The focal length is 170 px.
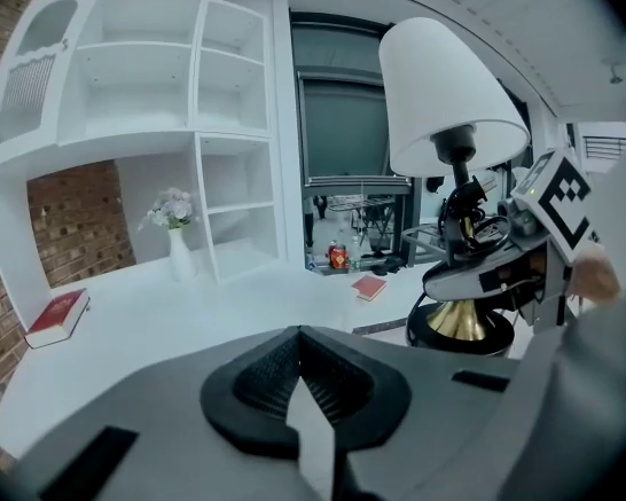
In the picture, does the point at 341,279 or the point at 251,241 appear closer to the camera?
the point at 251,241

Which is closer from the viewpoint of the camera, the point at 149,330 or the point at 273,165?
the point at 149,330

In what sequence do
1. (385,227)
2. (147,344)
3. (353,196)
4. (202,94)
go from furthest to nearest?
(385,227) → (353,196) → (202,94) → (147,344)

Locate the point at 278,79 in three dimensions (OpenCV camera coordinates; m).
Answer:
(-0.152, -0.838, 0.611)

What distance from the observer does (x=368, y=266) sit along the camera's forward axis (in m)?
1.364

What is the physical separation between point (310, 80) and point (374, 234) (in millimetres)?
1295

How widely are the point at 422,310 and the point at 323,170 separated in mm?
1166

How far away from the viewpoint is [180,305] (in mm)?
417

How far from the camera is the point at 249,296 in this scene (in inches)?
19.34

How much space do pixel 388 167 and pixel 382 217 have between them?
408 millimetres

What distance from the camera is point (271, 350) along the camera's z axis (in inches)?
3.07

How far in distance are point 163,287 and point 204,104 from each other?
2.535 ft

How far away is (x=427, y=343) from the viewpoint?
15.0cm

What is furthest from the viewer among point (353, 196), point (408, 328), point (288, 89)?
point (353, 196)

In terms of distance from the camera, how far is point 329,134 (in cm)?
107.0

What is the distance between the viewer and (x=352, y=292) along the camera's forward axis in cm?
52.5

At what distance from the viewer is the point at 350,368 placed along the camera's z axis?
0.068m

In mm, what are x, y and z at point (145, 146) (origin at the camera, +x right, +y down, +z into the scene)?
(-537, -333, 350)

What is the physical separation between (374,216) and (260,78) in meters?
1.227

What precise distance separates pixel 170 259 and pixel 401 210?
1.552m

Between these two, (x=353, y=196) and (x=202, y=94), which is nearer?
(x=202, y=94)

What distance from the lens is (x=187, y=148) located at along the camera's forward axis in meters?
0.463

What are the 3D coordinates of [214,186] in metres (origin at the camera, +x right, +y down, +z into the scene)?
(-0.432, -0.283, 0.661)
